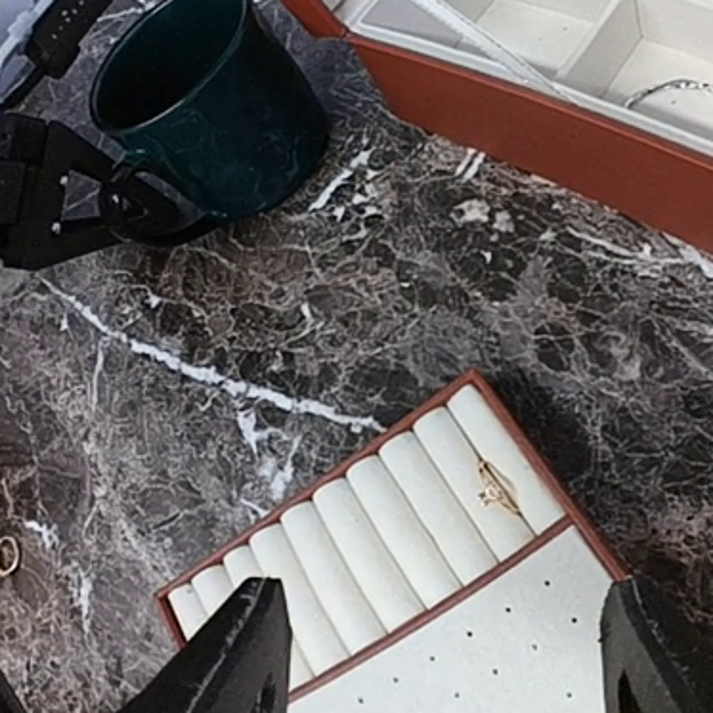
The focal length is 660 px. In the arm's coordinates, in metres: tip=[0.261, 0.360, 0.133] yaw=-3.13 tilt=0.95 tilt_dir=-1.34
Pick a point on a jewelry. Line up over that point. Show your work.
Jewelry: at (675, 85)
Going straight down, the gripper lands at: (544, 599)
Error right in the picture ≈ 0.069 m
Error up in the picture ≈ 0.195 m
Picture right, in the arm's axes = (cos(yaw), sin(yaw)) = (cos(-3.13), sin(-3.13)) = (-1.000, -0.012)
Picture up, in the arm's axes = (-sin(yaw), cos(yaw)) = (0.012, -1.000)
Move = error right * picture right + error up * picture up = 0.069 * (-1.000, -0.012) + 0.195 * (0.012, -1.000) = (-0.067, -0.196) m
Goal = tip + move = (0.261, 0.360) + (-0.067, -0.196) = (0.194, 0.164) m
Length of the move = sqrt((-0.067)^2 + (-0.196)^2) = 0.207 m
Lined up before moving (within 0.02 m)? 0.207 >= 0.02, so no
